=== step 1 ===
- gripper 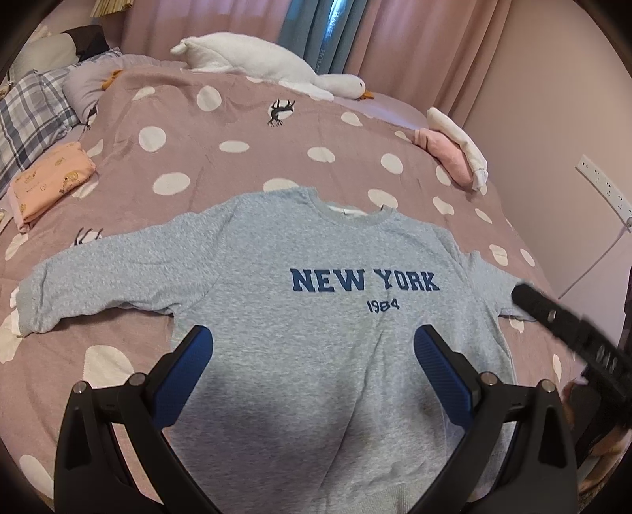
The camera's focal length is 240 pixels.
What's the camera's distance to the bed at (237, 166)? About 42.0 centimeters
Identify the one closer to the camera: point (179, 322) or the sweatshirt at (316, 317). Point (179, 322)
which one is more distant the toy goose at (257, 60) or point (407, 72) Point (407, 72)
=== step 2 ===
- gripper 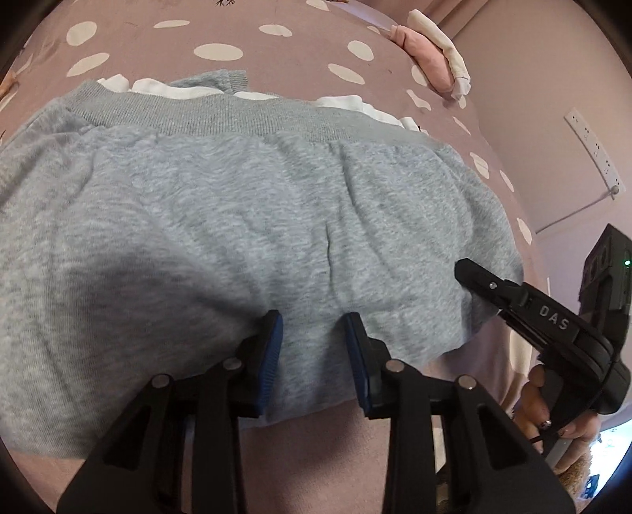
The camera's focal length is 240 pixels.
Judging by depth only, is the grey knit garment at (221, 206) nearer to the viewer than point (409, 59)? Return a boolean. True
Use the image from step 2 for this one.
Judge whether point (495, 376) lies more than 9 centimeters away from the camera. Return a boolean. True
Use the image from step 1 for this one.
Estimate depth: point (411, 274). About 33.6 centimeters
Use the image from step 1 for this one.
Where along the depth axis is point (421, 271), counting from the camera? About 34.5 centimeters
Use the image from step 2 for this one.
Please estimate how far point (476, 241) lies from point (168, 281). About 20.7 centimeters
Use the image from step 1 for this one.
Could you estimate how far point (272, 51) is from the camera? About 56.0 centimeters
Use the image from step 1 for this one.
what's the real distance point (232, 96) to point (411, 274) About 59.5 centimeters
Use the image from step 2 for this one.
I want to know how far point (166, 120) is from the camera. About 10.8 centimeters
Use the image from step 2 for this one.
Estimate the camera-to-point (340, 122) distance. About 16.0 centimeters
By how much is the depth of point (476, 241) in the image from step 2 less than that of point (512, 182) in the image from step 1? 81.5 centimeters
